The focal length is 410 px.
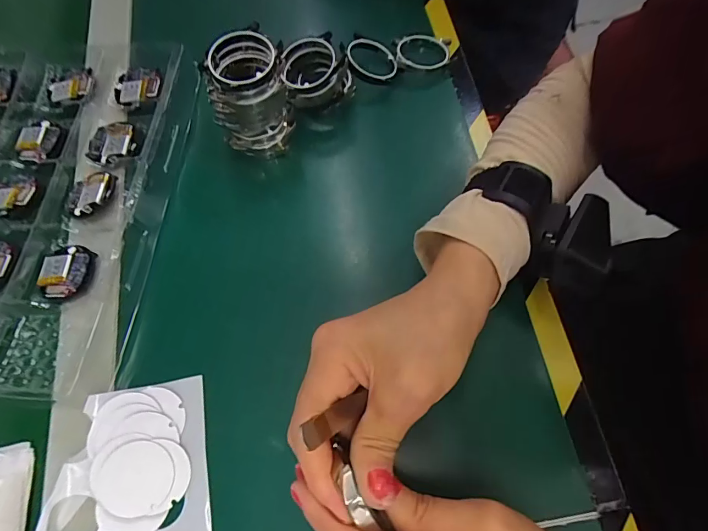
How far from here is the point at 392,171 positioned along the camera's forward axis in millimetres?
456

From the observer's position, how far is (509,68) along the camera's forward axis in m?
0.655

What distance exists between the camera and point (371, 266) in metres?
0.557

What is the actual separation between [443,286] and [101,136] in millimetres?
312

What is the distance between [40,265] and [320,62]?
265 mm

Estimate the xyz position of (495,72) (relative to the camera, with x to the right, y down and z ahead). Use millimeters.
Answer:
(223, -301, 649)

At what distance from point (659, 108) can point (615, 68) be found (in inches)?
1.30

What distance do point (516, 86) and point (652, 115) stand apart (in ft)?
1.749

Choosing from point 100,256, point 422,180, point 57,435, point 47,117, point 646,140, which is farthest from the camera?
point 422,180

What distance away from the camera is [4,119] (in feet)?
1.208

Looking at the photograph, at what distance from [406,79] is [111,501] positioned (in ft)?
1.213

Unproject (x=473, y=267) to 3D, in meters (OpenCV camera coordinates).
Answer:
(0.061, 0.002, 0.207)

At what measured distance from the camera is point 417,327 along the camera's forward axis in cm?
18.1

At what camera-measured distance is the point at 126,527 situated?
23.4 centimetres

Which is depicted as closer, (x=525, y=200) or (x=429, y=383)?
(x=429, y=383)

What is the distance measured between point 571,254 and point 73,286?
32.4 centimetres

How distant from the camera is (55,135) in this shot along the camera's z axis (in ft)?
1.173

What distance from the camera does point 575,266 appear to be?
0.221 metres

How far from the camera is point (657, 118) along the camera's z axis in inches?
9.01

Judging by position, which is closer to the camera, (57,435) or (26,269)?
(57,435)

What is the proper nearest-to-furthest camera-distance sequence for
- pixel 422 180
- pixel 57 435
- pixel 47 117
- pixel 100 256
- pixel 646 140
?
pixel 646 140
pixel 57 435
pixel 100 256
pixel 47 117
pixel 422 180

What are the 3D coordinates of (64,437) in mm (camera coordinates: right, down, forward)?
(-185, 111, 263)

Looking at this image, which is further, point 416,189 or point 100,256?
point 416,189
